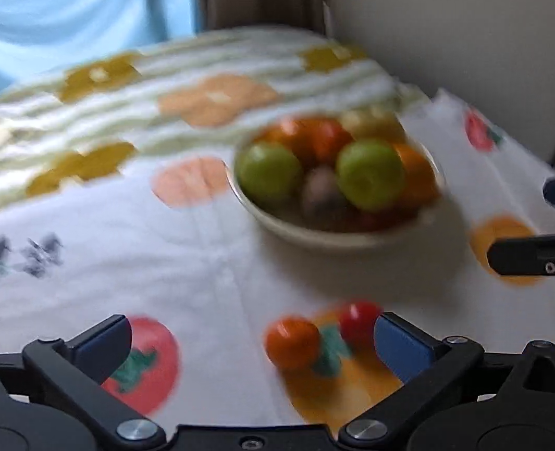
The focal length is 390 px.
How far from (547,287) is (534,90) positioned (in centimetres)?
68.9

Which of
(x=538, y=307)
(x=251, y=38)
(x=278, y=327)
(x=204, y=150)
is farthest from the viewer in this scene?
(x=251, y=38)

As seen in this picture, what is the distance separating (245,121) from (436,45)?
0.627 metres

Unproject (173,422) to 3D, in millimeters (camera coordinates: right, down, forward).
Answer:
(-64, 125, 217)

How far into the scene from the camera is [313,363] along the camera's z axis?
0.248 metres

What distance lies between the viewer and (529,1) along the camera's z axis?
2.067 feet

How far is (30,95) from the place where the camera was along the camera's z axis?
1.019 m

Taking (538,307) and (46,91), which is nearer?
(538,307)

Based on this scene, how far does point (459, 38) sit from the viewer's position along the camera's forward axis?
2.909 ft

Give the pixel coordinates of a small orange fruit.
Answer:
(293,341)

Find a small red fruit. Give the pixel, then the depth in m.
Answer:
[358,321], 0.248 m

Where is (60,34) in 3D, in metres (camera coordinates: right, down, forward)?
(-0.865, -0.781, 1.255)

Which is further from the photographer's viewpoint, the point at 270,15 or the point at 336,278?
the point at 270,15

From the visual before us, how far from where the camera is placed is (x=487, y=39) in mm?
800

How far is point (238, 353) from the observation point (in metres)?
0.254

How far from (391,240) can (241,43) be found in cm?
107.7

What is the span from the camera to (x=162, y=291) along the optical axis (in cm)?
29.2

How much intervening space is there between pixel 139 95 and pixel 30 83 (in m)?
0.497

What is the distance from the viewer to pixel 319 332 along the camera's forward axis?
24.2 centimetres
